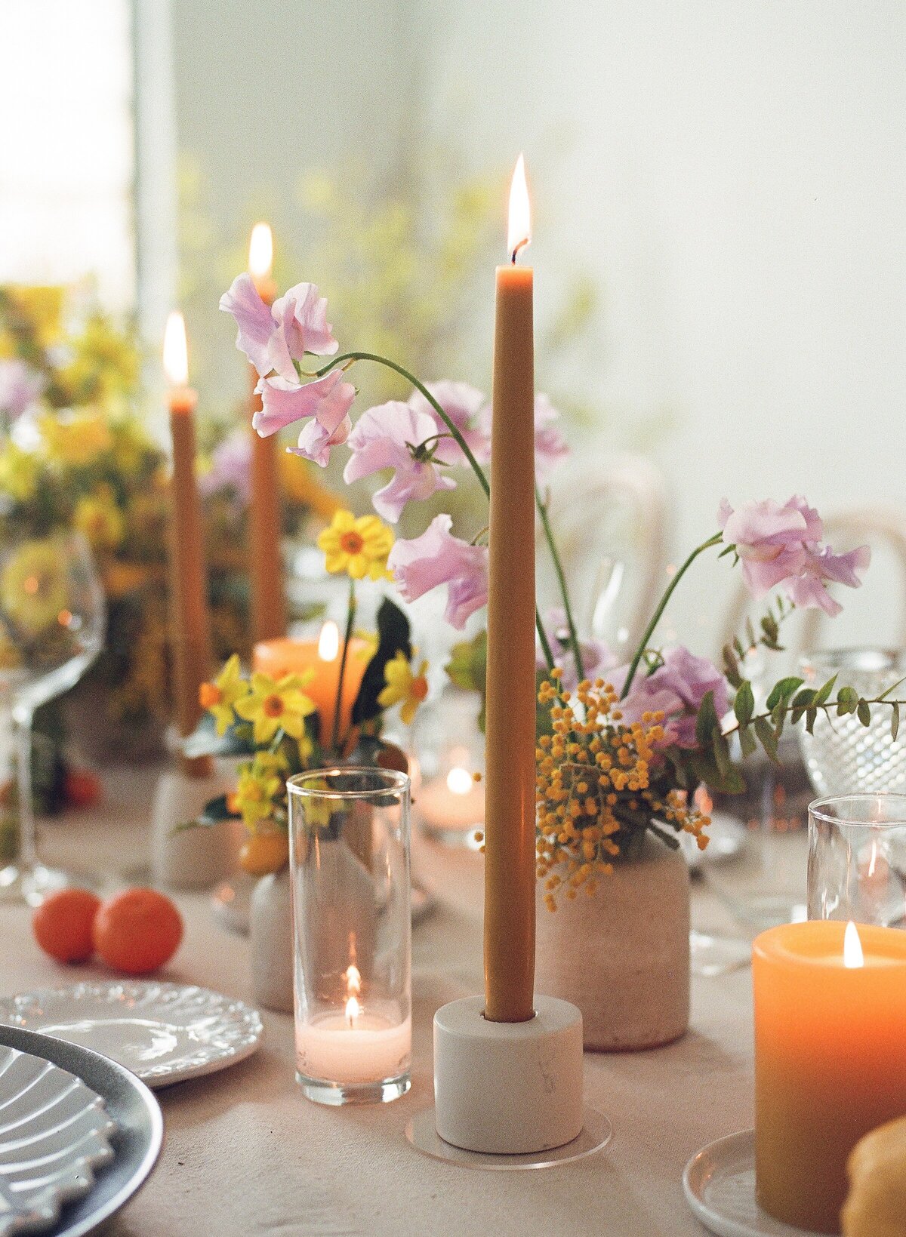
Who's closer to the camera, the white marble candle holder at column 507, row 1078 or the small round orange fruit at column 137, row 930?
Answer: the white marble candle holder
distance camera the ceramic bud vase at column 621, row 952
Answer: roughly 0.881 m
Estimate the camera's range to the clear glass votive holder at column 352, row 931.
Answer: roughly 0.838 m
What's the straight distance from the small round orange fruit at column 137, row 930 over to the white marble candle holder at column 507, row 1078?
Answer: roughly 0.279 m
